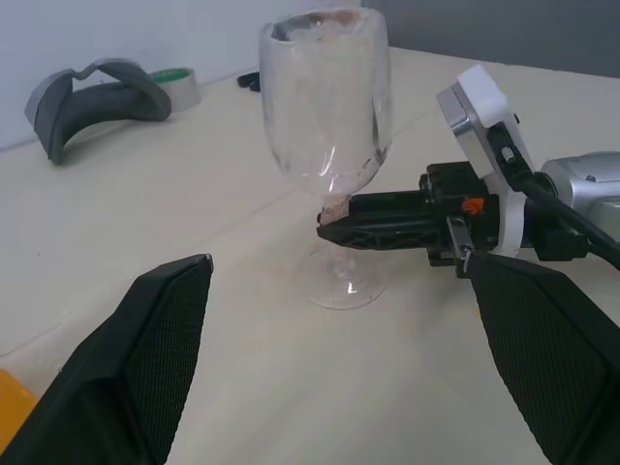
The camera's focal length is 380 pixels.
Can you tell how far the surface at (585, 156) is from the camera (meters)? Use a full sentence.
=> From the viewpoint of this photo, the surface at (585, 156) is 0.213 meters away.
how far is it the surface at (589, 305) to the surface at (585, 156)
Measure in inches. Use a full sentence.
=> The segment joining the surface at (589, 305) and the surface at (585, 156) has a length of 7.4 inches.
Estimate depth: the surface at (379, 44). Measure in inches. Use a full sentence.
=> The surface at (379, 44) lies at roughly 7.0 inches from the camera.
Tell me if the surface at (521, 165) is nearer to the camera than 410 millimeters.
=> Yes
